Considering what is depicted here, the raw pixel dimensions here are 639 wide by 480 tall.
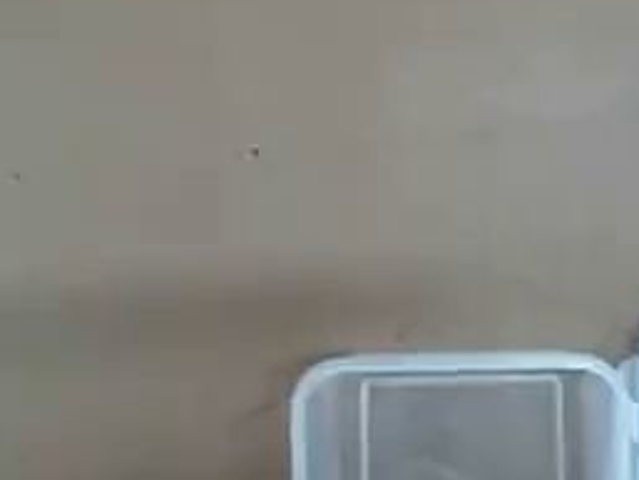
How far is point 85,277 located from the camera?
1.466 ft

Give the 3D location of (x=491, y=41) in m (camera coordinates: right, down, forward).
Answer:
(0.074, -0.085, 0.416)

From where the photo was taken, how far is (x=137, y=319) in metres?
0.444

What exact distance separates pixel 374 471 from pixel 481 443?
0.164 feet

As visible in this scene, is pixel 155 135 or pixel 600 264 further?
pixel 155 135

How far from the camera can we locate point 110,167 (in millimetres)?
443

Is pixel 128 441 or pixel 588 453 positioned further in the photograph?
pixel 128 441

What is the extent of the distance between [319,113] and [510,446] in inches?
6.67

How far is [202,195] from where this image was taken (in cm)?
43.8

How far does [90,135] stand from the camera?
0.444m

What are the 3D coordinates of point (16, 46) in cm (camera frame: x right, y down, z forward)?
(-12.6, -8.1, 44.7)

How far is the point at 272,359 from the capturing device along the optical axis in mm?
436

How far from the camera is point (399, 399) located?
42.9 cm

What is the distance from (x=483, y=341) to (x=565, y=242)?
0.188 ft

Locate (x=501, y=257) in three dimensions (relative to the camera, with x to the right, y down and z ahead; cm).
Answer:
(8.0, 0.7, 41.9)

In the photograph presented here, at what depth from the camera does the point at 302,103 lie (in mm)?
429

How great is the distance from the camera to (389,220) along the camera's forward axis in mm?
426

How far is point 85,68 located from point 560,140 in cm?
20.5

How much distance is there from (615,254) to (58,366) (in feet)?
0.825

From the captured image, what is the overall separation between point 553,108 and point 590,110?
0.016 metres

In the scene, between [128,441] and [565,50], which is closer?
[565,50]
